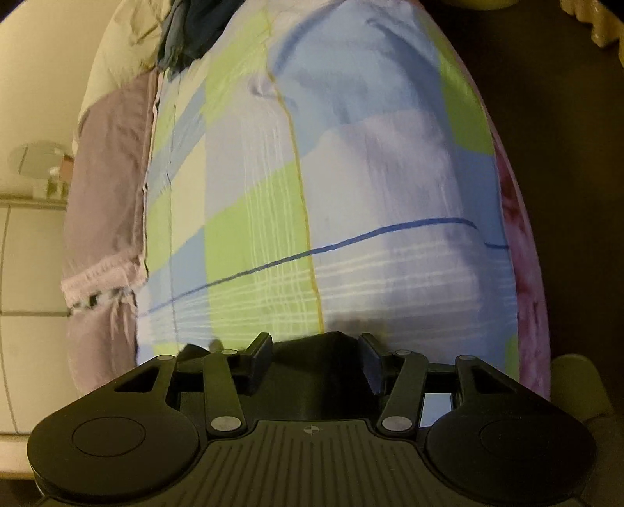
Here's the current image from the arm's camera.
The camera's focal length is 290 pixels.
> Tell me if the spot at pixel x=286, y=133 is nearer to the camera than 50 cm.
Yep.
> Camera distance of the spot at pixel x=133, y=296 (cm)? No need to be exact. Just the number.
63
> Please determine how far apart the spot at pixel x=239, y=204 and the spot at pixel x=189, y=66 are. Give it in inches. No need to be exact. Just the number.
19
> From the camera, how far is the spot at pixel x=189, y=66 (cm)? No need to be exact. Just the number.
48
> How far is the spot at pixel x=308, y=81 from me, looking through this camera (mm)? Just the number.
200
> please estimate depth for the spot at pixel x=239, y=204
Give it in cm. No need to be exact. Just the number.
27
